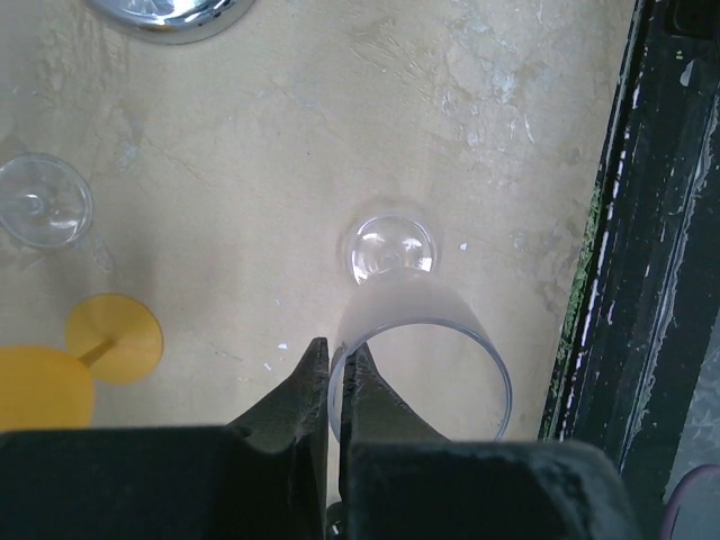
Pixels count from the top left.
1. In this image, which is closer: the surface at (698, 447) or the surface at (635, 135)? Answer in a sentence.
Between the surface at (698, 447) and the surface at (635, 135), the lens is nearest to the surface at (635, 135).
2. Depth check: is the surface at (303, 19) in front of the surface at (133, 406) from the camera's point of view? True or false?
True
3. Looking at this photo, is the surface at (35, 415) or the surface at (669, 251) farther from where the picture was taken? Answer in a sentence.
Comparing the surface at (35, 415) with the surface at (669, 251), the object at greater depth is the surface at (669, 251).
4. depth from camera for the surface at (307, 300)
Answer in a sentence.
The estimated depth of the surface at (307, 300) from the camera is 35 cm.
